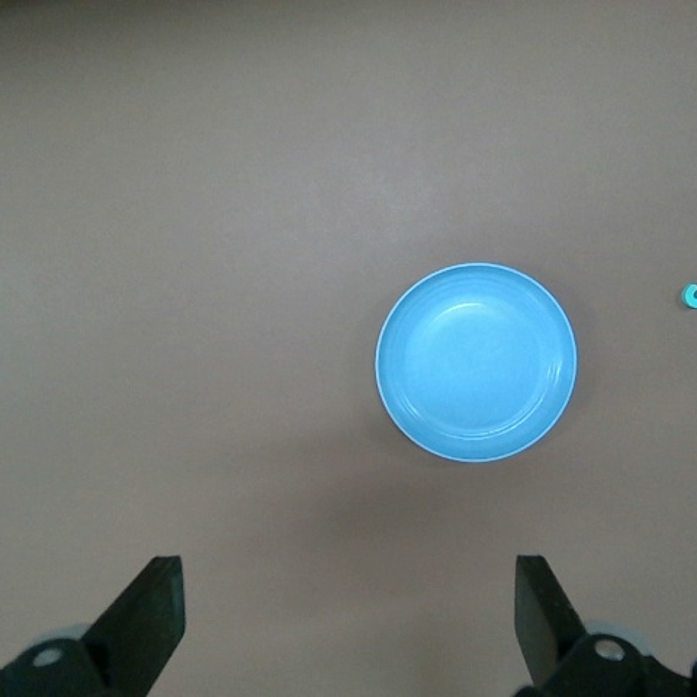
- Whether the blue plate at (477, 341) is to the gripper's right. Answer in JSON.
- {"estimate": true}
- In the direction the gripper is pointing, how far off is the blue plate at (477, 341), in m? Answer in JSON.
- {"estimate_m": 0.410}
